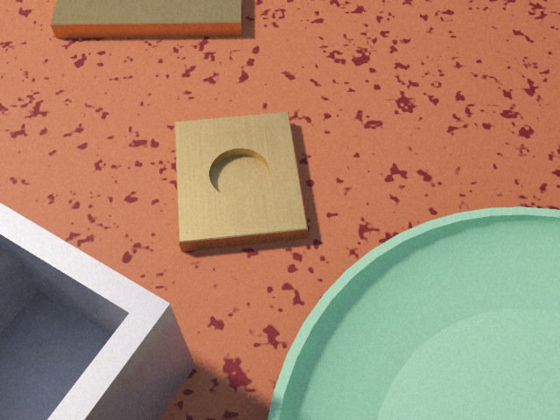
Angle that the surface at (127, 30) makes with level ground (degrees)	90°
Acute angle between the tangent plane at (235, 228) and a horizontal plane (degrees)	0°
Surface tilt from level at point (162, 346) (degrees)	90°
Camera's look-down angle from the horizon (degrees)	59°
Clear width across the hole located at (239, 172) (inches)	1 in
